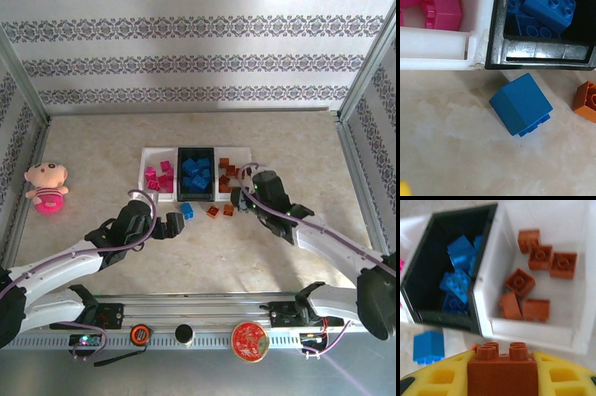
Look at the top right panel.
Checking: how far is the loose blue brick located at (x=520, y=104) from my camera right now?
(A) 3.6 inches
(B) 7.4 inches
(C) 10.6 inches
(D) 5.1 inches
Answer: (B) 7.4 inches
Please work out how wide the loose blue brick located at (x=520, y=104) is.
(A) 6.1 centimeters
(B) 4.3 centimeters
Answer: (B) 4.3 centimeters
